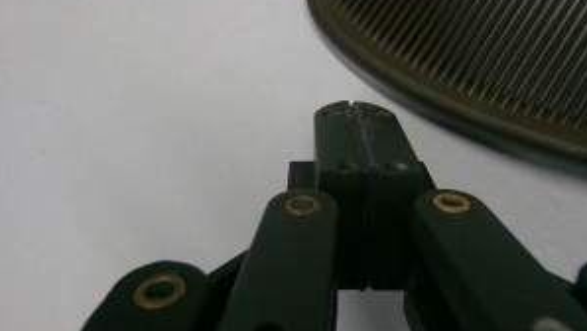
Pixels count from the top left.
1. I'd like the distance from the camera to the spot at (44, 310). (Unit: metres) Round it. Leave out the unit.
0.14
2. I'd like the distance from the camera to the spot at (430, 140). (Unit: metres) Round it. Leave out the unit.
0.11
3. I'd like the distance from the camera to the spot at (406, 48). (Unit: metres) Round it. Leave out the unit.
0.11
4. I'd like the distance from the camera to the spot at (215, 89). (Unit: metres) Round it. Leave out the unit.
0.13
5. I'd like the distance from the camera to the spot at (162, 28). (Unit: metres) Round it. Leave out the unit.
0.14
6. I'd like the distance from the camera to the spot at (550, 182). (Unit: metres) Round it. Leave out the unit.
0.10
